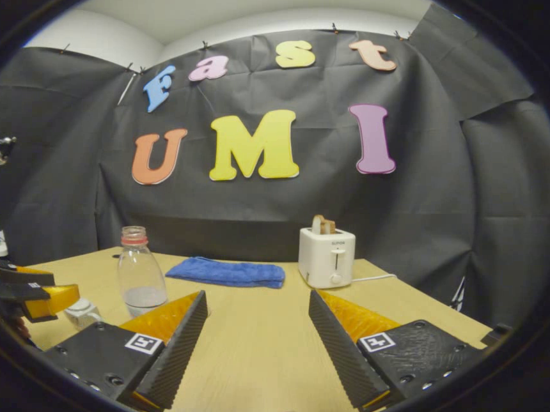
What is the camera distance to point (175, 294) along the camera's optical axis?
16.84 inches

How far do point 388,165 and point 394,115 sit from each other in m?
0.265

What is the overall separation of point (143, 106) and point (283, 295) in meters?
1.438

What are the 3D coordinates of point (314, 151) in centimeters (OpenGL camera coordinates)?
(15.4, 23.3, -74.7)

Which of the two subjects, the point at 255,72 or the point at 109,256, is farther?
the point at 255,72

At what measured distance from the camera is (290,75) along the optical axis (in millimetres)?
810

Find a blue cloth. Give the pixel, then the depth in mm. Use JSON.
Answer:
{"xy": [227, 271], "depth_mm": 600}

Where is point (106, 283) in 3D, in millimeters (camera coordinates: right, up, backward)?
(-476, -258, -400)

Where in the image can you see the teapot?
(84,312)

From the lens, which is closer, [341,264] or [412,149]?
[341,264]

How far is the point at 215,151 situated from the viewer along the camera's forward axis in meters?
0.838

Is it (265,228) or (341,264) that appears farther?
(265,228)

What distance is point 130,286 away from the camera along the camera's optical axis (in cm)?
19.3

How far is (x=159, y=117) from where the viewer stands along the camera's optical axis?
0.955 meters

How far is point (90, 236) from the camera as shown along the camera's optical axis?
0.842m

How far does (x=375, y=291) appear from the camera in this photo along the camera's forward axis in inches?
17.75

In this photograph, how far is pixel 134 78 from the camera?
110.0 cm

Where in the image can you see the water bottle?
[141,273]

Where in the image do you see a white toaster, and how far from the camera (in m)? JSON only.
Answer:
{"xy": [326, 257], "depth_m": 0.494}

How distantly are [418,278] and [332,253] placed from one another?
0.514 meters

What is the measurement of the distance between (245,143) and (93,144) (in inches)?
42.06
